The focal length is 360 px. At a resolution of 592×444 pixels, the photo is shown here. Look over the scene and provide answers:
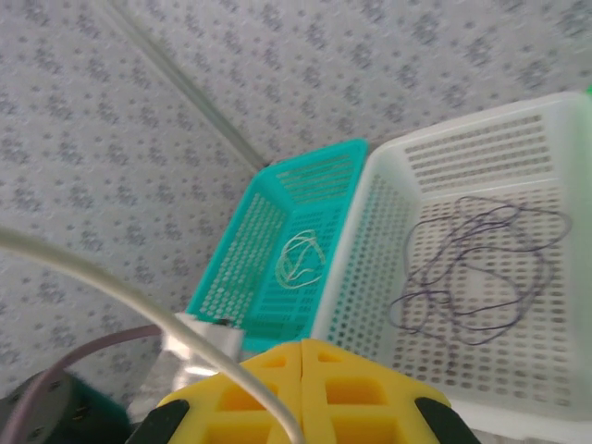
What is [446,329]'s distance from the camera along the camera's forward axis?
40.9cm

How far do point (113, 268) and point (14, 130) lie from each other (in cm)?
30.3

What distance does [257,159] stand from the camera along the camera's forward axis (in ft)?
3.267

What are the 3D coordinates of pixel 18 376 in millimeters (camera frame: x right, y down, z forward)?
(-482, 266, 620)

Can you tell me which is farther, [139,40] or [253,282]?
[139,40]

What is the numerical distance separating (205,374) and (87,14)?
2.667 feet

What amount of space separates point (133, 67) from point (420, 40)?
1.951 ft

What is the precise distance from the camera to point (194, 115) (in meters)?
0.885

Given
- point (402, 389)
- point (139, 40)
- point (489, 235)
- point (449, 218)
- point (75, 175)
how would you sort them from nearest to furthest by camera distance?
point (402, 389) → point (489, 235) → point (449, 218) → point (75, 175) → point (139, 40)

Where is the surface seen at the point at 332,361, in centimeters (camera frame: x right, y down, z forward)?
(0.8, 3.1, 8.0)

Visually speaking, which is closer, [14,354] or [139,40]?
[14,354]

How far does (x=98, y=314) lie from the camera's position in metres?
0.714

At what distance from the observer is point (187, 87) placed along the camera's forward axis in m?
0.852

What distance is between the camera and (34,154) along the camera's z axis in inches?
25.52

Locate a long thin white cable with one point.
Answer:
(112, 291)

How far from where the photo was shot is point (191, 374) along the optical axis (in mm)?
205

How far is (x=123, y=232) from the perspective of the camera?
756mm

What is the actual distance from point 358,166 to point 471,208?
16.5 cm
